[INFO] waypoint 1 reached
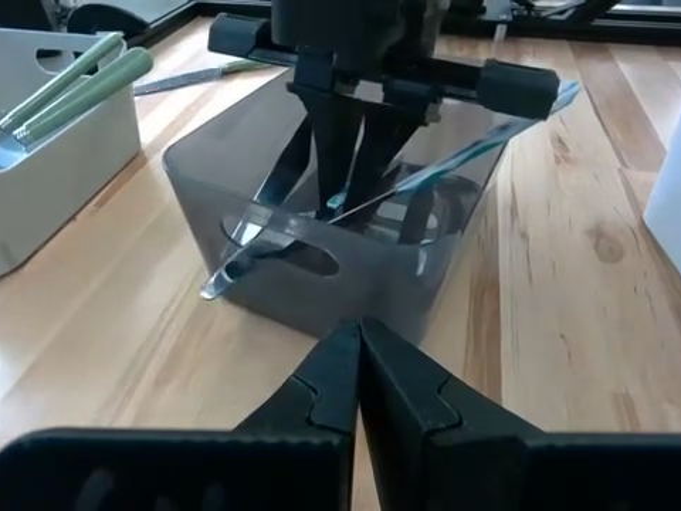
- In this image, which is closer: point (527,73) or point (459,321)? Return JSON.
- {"value": "point (527,73)"}
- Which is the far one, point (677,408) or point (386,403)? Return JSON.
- {"value": "point (677,408)"}
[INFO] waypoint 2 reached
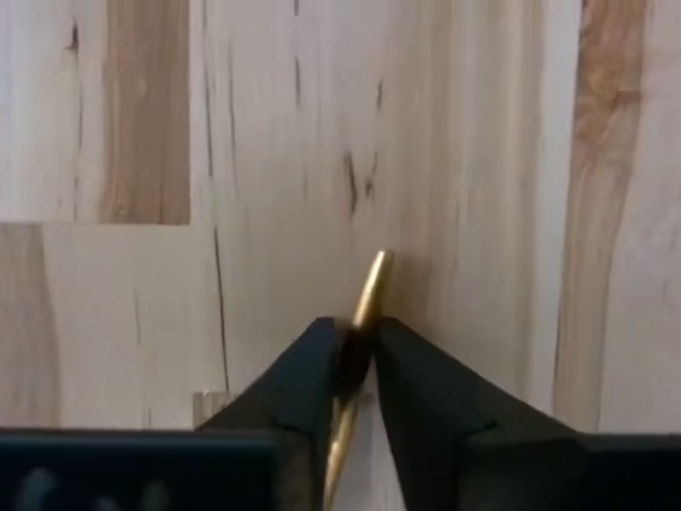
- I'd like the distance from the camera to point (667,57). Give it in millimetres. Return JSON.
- {"value_mm": 88}
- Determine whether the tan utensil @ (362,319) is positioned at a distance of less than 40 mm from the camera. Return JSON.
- {"value": false}
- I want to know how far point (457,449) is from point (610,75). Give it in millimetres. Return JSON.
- {"value_mm": 74}
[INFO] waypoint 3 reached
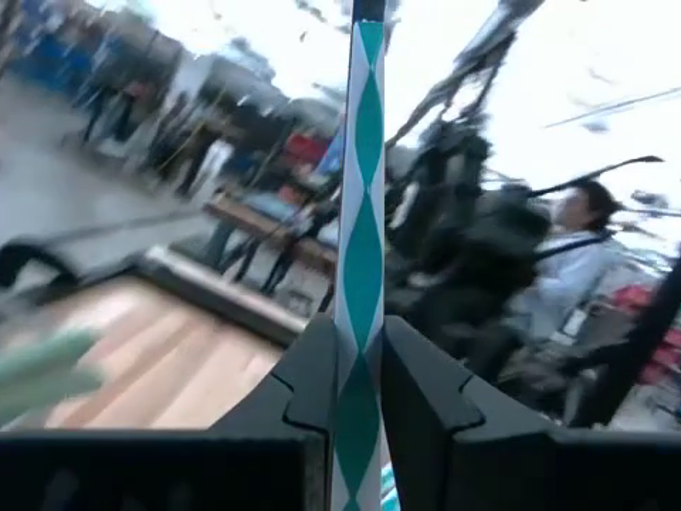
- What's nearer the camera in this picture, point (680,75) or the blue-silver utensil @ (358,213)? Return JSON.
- {"value": "blue-silver utensil @ (358,213)"}
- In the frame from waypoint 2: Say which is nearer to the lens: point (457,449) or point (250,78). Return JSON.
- {"value": "point (457,449)"}
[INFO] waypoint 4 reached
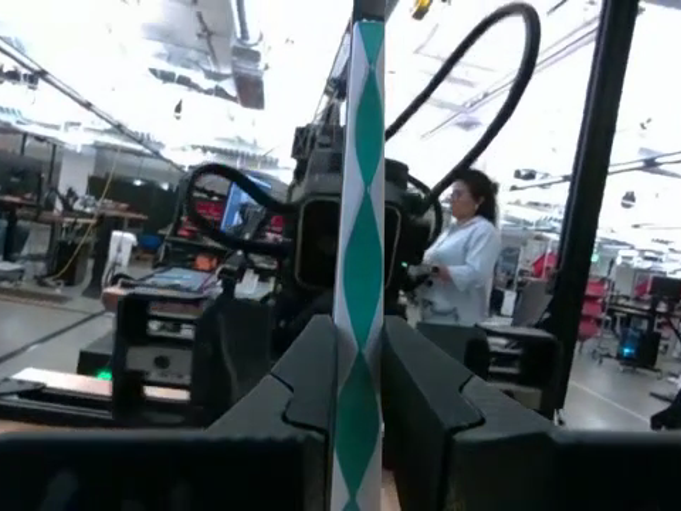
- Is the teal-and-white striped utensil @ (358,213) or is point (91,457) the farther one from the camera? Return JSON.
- {"value": "teal-and-white striped utensil @ (358,213)"}
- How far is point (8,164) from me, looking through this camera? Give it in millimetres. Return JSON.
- {"value_mm": 4703}
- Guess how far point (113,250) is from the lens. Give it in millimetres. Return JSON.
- {"value_mm": 4711}
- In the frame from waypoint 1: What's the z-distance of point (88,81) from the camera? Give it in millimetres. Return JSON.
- {"value_mm": 305}
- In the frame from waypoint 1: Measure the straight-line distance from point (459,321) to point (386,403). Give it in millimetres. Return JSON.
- {"value_mm": 176}
